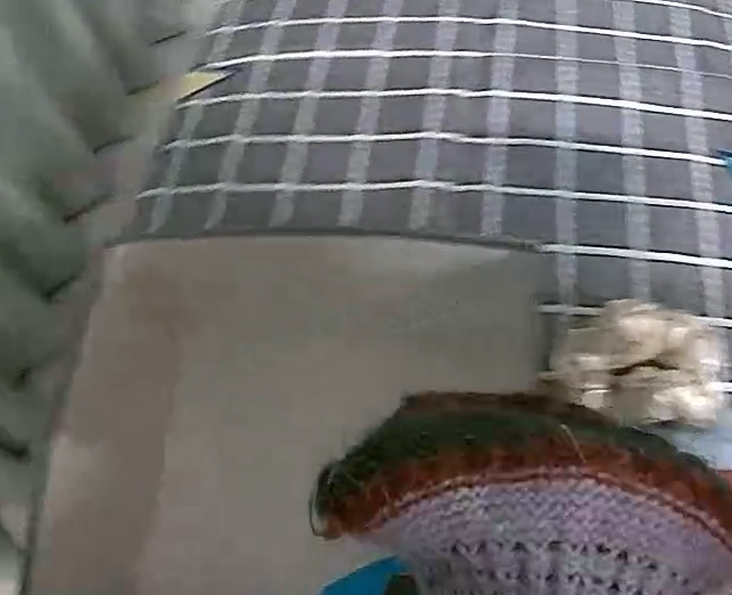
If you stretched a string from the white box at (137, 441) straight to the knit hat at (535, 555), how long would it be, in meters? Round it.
0.32m
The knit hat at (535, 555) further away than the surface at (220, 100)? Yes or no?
no
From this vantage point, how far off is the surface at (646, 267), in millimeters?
362mm
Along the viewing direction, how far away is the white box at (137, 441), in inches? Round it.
14in
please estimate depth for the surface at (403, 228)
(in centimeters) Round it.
41cm
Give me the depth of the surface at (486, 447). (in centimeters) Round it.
8cm
